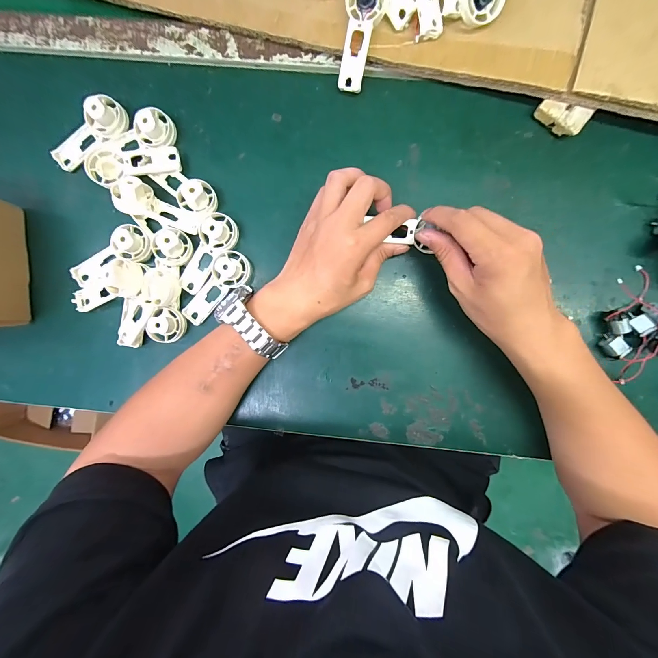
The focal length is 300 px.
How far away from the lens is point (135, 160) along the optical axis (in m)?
0.323

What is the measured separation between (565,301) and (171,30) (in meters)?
0.526

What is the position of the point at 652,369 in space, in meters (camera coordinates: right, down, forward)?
(0.348, 0.043, 0.326)

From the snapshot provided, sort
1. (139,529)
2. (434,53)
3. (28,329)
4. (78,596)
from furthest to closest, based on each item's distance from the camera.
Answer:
(28,329), (434,53), (139,529), (78,596)

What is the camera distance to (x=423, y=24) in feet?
0.970

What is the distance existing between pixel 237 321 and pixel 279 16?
1.076 ft

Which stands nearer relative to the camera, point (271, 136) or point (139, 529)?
point (139, 529)

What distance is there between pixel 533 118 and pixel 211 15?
361mm

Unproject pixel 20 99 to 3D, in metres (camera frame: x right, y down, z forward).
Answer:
(-0.362, -0.269, 0.356)

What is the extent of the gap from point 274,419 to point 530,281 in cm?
28.8

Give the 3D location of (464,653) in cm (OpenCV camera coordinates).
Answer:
(7.8, 18.6, 17.4)

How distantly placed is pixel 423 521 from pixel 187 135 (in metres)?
0.472

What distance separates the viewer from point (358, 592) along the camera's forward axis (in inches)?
7.85

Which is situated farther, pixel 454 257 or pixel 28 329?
pixel 28 329

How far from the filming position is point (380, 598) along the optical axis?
7.73 inches

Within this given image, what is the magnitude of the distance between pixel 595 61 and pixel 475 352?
30.0cm

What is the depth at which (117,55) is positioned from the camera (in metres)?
0.341

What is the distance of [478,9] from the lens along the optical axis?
11.44 inches

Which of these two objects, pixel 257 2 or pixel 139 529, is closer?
pixel 139 529

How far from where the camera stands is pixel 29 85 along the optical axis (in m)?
0.352

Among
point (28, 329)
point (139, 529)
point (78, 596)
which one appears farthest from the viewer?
point (28, 329)

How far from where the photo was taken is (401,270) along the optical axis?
337 millimetres

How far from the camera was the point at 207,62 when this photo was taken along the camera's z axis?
33.3cm
